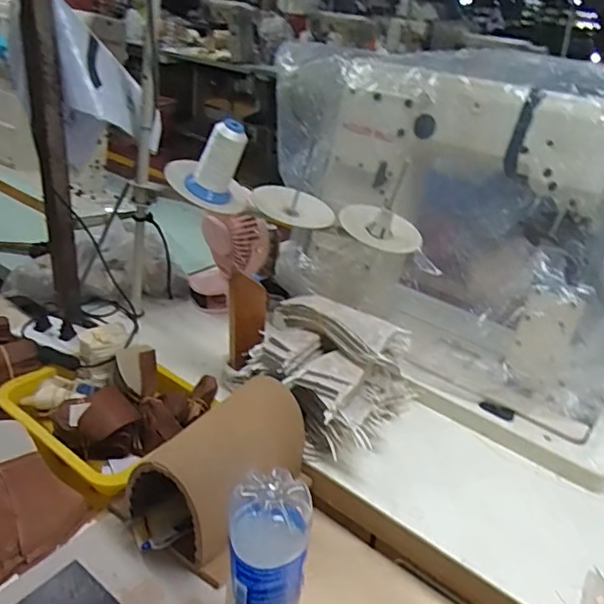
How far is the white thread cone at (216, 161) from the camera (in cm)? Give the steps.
Endpoints: (241, 123), (200, 200)
Real size: about 12.7 cm
Apparent size = sqrt((241 - 200)^2 + (200 - 123)^2) = 87 px
Focal length: about 550 px
Depth = focal length * real size / apparent size = 550 * 12.7 / 87 = 80.3 cm
